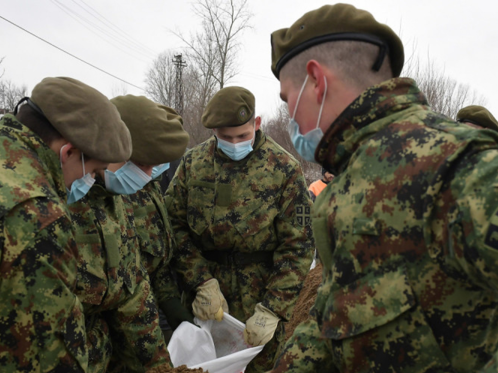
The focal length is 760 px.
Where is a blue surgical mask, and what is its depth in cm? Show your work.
Location: (311, 135)
Opposite edges: (304, 158), (308, 75)
Size in the image = √((308 - 304)² + (158 - 75)²) = 83 px
Real size ≈ 15.9 cm
Depth = focal length · real size / size in the image = 760 · 15.9 / 83 = 145.6 cm
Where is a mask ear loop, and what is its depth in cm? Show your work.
Location: (323, 101)
Opposite edges: (317, 127), (326, 78)
Size in the image = √((326 - 317)² + (127 - 78)²) = 50 px
Real size ≈ 9.1 cm
Depth = focal length · real size / size in the image = 760 · 9.1 / 50 = 138.3 cm
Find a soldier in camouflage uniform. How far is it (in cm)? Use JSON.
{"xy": [241, 231], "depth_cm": 259.6}
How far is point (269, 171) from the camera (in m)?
2.651
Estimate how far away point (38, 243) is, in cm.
134.8
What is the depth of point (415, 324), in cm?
121.0
